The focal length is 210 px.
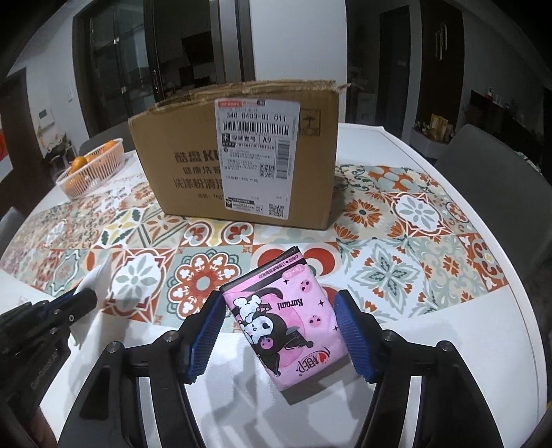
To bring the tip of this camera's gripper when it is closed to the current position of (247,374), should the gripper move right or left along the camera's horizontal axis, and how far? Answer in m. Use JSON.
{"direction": "left", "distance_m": 0.025}

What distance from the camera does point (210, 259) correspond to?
0.22m

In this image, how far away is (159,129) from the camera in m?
0.18

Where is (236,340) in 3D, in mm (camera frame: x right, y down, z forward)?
(-35, 83, 156)

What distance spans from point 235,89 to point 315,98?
0.631 feet

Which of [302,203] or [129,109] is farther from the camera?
[129,109]

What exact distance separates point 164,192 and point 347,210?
0.24 metres

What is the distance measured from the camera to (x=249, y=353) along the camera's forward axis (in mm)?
148

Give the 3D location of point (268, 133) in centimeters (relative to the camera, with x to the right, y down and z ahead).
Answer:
(-0.9, -8.8, 16.6)

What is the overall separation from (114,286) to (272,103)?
25.6 centimetres

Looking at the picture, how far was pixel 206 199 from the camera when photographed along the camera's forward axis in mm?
239

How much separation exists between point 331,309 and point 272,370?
4.7 centimetres

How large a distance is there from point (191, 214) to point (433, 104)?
2725 millimetres

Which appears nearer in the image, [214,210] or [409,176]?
[214,210]

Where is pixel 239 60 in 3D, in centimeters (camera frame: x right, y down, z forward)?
(-26.3, -117.5, 103.0)

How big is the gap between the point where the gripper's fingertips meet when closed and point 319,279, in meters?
0.07

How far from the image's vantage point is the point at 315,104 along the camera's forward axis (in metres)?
0.14

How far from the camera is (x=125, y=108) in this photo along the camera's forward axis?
3.882ft

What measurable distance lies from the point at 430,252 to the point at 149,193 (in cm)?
44.8

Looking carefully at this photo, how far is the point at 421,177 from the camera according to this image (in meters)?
0.33

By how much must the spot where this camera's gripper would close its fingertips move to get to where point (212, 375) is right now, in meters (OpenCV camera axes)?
(-0.053, 0.070, 0.005)

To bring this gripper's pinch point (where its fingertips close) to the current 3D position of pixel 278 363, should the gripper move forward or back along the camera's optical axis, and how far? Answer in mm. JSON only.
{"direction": "back", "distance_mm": 33}

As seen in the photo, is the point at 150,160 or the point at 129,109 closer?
the point at 150,160

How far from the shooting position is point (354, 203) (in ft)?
0.90

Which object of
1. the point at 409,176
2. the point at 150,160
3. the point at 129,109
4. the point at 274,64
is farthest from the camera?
the point at 129,109

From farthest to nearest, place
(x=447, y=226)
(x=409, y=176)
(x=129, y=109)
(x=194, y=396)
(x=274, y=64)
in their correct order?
1. (x=129, y=109)
2. (x=274, y=64)
3. (x=409, y=176)
4. (x=447, y=226)
5. (x=194, y=396)

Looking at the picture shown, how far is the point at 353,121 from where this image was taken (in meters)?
2.94
